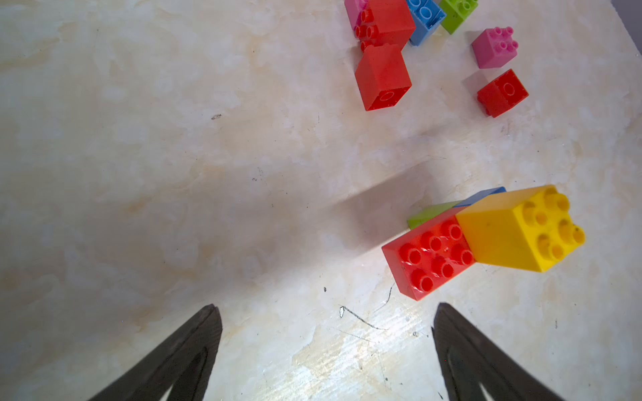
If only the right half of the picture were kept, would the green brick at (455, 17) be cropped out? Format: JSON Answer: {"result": "no"}
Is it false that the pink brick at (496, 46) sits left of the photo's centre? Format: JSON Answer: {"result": "yes"}
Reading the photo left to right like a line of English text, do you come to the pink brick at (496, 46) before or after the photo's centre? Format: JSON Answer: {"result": "after"}
